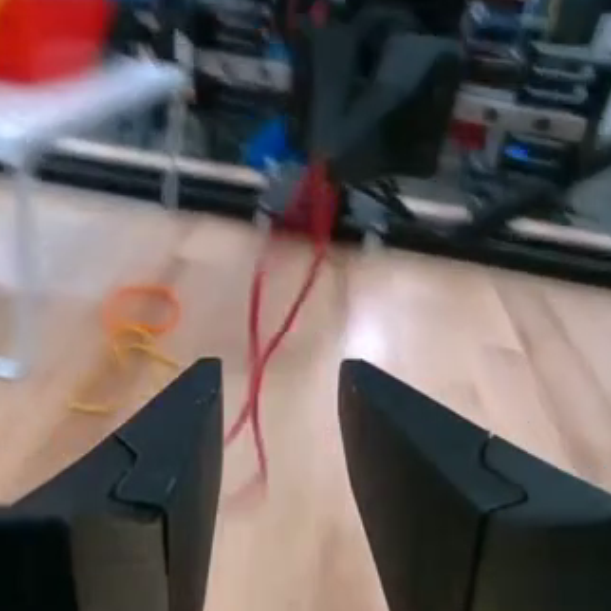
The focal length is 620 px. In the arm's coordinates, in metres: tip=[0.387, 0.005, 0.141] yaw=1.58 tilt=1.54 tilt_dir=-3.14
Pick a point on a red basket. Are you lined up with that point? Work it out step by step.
Red basket: pixel (54, 16)
Going straight down, the gripper lands: below the picture
Error right in the picture ≈ -0.128 m
Error up in the picture ≈ 0.324 m
Picture right, in the arm's axes = (cos(yaw), sin(yaw)) = (cos(1.58), sin(1.58)) = (-0.009, 1.000)
Picture up, in the arm's axes = (-sin(yaw), cos(yaw)) = (-1.000, -0.009)
Move = error right × picture right + error up × picture up = -0.128 × (-0.009, 1.000) + 0.324 × (-1.000, -0.009) = (-0.323, -0.131) m
Target = tip + move = (0.387, 0.005) + (-0.323, -0.131) = (0.064, -0.126) m
Distance to move = √((-0.323)² + (-0.131)²) = 0.349 m
Lined up (within 0.02 m)? 0.349 ≥ 0.02, so no
